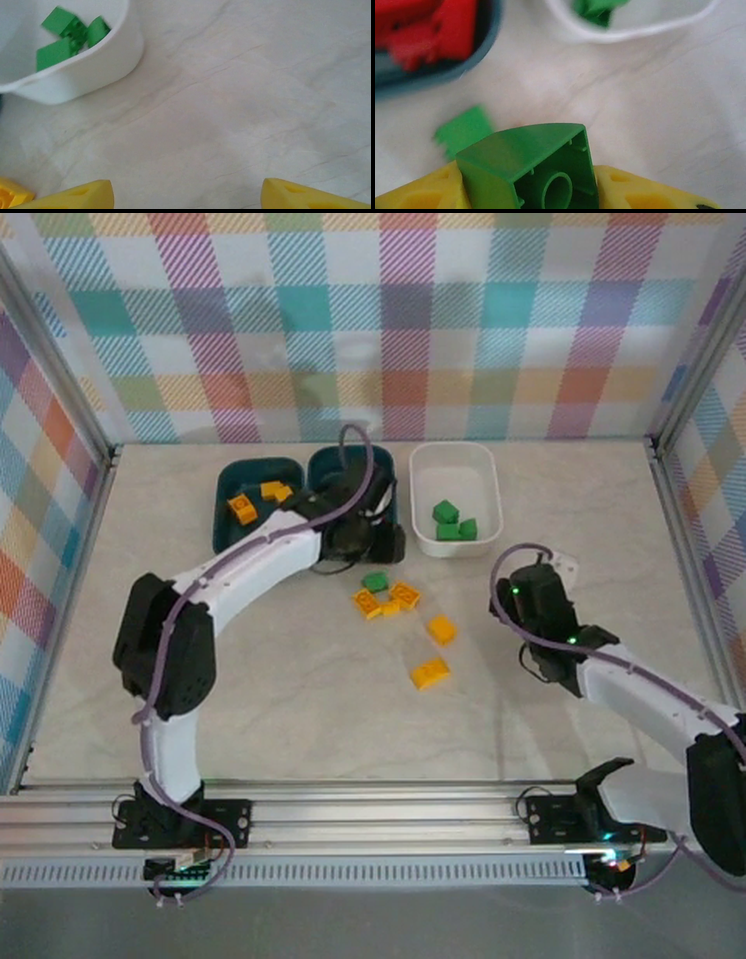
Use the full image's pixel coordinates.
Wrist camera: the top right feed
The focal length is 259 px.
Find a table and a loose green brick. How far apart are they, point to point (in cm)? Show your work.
Table: pixel (667, 121), depth ≈ 26.3 cm
Loose green brick: pixel (464, 130), depth ≈ 19.6 cm
Offset across the image ≈ 19.1 cm
Depth offset = 26.3 − 19.6 = 6.7 cm
Total distance = √(offset across the image² + depth offset²) = √(19.1² + 6.7²) = 20.2 cm
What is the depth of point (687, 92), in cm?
27.2
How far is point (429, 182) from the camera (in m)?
0.08
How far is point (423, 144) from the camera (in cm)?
20.3
